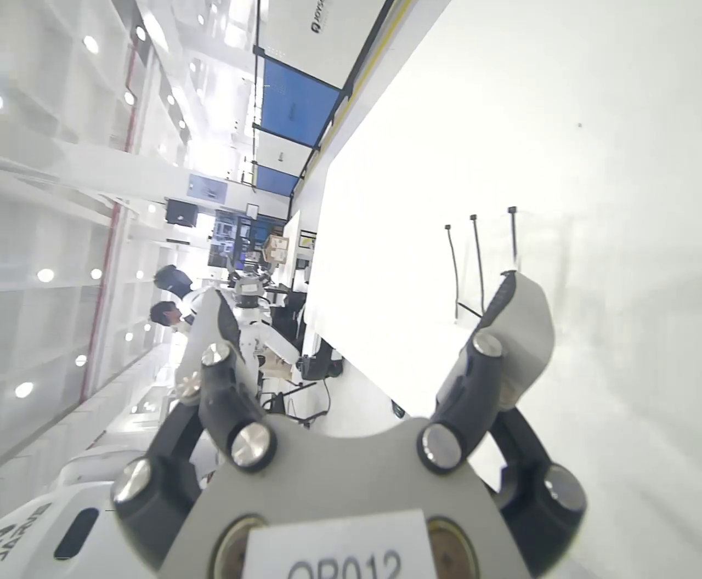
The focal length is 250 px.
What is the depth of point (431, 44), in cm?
38.1
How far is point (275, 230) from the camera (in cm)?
453.6
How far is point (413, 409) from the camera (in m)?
0.30
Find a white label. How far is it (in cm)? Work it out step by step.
Position in the image: (388, 545)
Edges: (247, 544), (429, 544)
Apparent span = 429 − 247 = 182 px
Physical span ≈ 3.2 cm
Depth = focal length × physical span ÷ apparent span = 250 × 3.2 ÷ 182 = 4.4 cm
